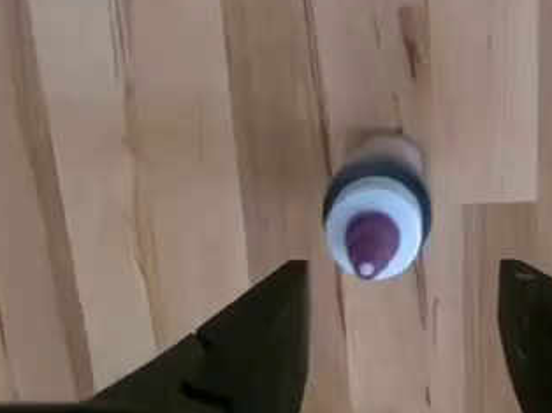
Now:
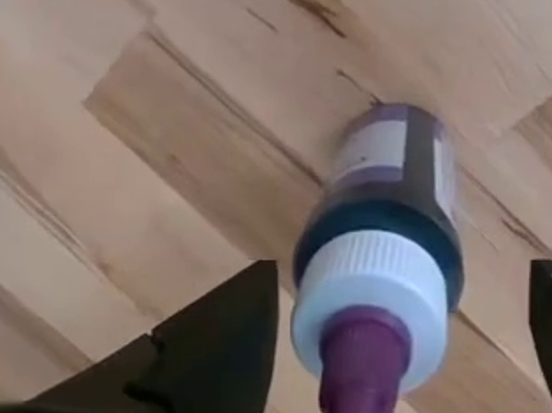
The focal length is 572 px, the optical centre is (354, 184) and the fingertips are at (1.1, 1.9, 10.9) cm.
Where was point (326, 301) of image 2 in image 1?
[355, 205]
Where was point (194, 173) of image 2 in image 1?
[253, 83]
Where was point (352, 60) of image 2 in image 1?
[407, 95]
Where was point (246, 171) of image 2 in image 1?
[286, 109]
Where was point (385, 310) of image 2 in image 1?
[391, 222]
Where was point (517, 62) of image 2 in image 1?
[493, 169]
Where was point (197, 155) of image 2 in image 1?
[265, 75]
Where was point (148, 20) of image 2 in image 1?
out of view
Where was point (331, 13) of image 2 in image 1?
[418, 60]
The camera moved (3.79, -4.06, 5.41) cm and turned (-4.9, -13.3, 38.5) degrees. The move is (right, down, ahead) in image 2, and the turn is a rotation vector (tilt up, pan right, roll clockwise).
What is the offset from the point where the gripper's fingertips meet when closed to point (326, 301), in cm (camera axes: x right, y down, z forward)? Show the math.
Match in image 1: (355, 205)
Lens distortion: small
Corrected for the turn = (355, 205) rotated by (4.9, 13.3, -38.5) degrees = (478, 110)
Parallax in y = 110 - 301 = -191 px
Pixels from centre = 110 - 184 = -74 px
Depth = (focal length * move down - pixels from centre * move ahead) / parallax = (572 * (-4.06) - (-74) * 5.41) / (-191) = (-2322.32 - (-400.34)) / (-191) = -1921.98 / (-191) = 10.1 cm
Right of the camera = (x - centre x) * depth / focal length = (326 - 354) * 10.1 / 572 = -0.5 cm
Down from the camera = (y - centre y) * depth / focal length = (301 - 184) * 10.1 / 572 = 2.1 cm
From the fingertips = (right, down, depth) - fingertips = (-0.5, 2.1, 10.1) - (1.1, 1.9, 10.9) = (-1.6, 0.2, -0.8) cm
Is that point where the fingertips would close? yes
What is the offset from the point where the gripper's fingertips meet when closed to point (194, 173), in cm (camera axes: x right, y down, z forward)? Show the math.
Match in image 1: (253, 83)
Lens distortion: small
Corrected for the turn = (253, 83) rotated by (4.9, 13.3, -38.5) degrees = (321, 80)
Parallax in x = 321 - 194 = 127 px
Pixels from centre = 321 - 354 = -33 px
Depth = (focal length * move right - pixels from centre * move ahead) / parallax = (572 * 3.79 - (-33) * 5.41) / 127 = (2167.88 - (-178.53)) / 127 = 2346.41 / 127 = 18.5 cm
Right of the camera = (x - centre x) * depth / focal length = (194 - 354) * 18.5 / 572 = -5.2 cm
Down from the camera = (y - centre y) * depth / focal length = (173 - 184) * 18.5 / 572 = -0.4 cm
From the fingertips = (right, down, depth) - fingertips = (-5.2, -0.4, 18.5) - (1.1, 1.9, 10.9) = (-6.3, -2.3, 7.6) cm
Is that point where the fingertips would close? no
